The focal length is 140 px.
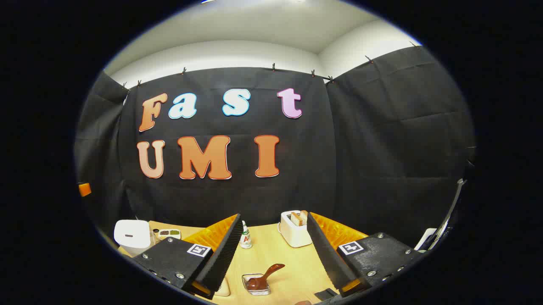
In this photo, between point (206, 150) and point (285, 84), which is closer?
point (206, 150)

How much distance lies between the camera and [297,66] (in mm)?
1424

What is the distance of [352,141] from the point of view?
0.892 m

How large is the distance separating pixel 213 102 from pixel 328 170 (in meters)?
1.061

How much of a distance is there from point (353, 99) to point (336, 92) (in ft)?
0.708

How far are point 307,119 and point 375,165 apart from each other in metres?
0.645

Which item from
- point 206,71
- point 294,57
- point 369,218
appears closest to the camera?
point 369,218

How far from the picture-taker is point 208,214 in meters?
0.808

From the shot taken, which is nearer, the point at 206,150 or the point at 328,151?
the point at 206,150

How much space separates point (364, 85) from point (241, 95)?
93.8 centimetres

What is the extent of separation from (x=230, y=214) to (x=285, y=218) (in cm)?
44.9

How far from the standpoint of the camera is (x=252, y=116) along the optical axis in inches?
35.64

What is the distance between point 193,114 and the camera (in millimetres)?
799

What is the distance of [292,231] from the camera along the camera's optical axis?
1.715 ft

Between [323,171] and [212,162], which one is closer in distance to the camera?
[212,162]

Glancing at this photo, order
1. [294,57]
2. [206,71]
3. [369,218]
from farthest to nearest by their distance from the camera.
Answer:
[294,57] > [206,71] > [369,218]

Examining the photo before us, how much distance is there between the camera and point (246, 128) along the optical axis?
0.893 meters

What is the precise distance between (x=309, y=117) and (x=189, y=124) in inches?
35.29

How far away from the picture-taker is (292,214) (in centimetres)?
61.1

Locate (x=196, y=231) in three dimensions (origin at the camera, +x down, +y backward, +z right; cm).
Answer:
(57.1, -65.2, -49.7)

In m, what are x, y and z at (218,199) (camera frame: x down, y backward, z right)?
(0.346, -0.836, -0.367)

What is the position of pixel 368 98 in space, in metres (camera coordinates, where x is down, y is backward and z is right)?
(-0.455, -0.713, 0.691)

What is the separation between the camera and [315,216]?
0.444 feet
